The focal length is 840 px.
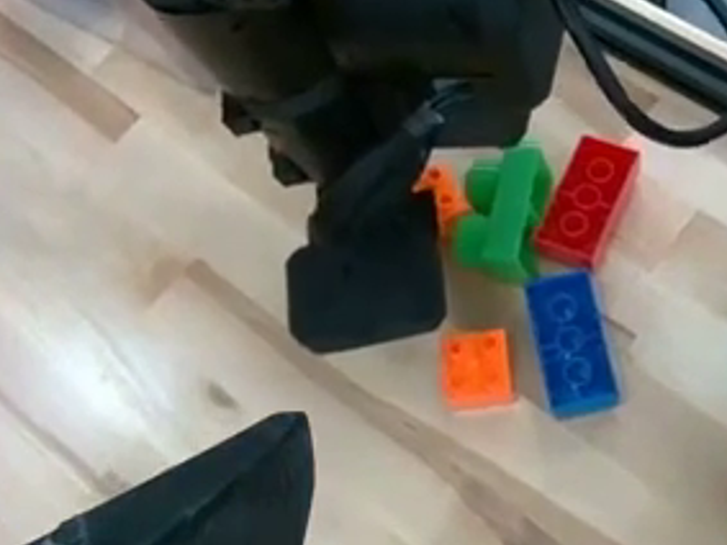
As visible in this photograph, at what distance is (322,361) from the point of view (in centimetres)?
43.6

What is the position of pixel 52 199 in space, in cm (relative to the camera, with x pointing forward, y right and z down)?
(53.0, -17.4, -4.1)

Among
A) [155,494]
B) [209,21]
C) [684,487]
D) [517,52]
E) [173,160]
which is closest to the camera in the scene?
[155,494]

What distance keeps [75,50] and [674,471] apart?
0.443 m

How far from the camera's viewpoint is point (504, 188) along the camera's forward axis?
0.409 metres

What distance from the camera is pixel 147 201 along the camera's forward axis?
51.0cm

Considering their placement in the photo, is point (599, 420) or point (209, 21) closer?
point (209, 21)

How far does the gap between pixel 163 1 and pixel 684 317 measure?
26.3 cm

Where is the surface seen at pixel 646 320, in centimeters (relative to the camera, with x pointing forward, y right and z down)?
(39.2, 13.8, 2.3)

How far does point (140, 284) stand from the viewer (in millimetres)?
489

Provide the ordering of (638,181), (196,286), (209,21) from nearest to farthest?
(209,21) → (638,181) → (196,286)

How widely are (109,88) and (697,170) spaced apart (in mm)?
355

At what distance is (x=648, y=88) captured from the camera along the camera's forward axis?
17.41 inches

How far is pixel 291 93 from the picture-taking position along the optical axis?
0.306m

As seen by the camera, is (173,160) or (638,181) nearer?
(638,181)

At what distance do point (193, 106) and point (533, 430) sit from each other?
0.928 ft

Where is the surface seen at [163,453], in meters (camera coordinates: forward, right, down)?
(0.443, -0.097, 0.091)

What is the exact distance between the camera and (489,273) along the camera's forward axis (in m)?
0.416

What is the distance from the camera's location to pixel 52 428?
46.8cm

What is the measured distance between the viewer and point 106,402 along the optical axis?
465 mm

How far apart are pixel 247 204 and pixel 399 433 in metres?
0.161

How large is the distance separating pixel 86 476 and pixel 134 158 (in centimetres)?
18.4
